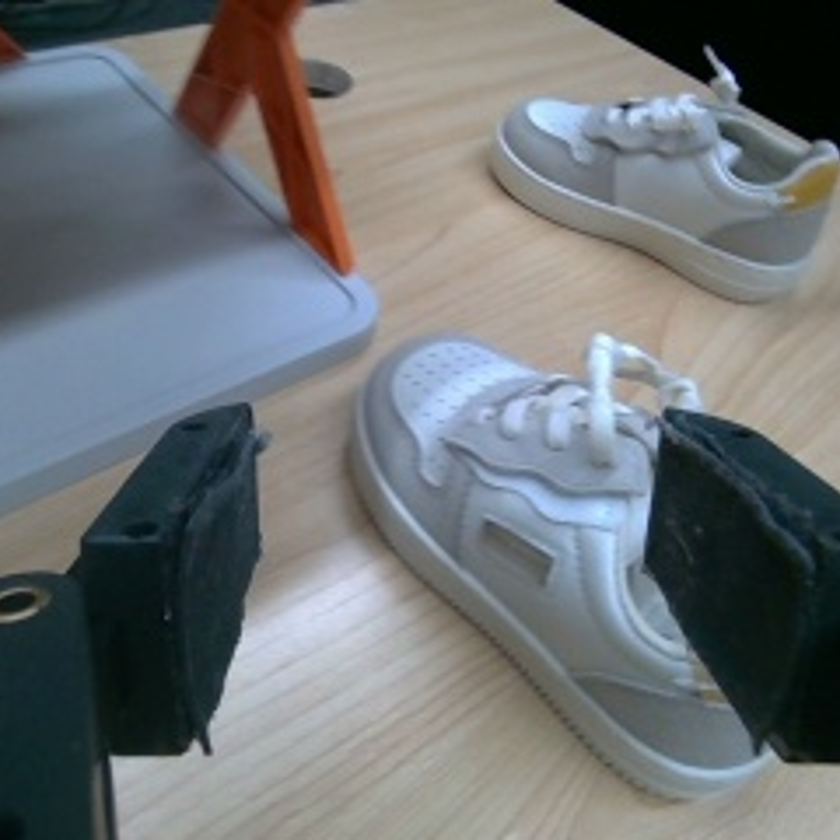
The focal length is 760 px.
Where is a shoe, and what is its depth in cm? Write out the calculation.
Location: (663, 173)
Opposite edges: (547, 98), (825, 222)
Apparent size = sqrt((825 - 547)^2 + (222 - 98)^2) = 304 px
Actual size: about 14.3 cm
Distance = focal length * actual size / apparent size = 760 * 14.3 / 304 = 35.8 cm
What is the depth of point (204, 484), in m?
0.08
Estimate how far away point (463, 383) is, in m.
0.24
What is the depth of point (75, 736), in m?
0.05
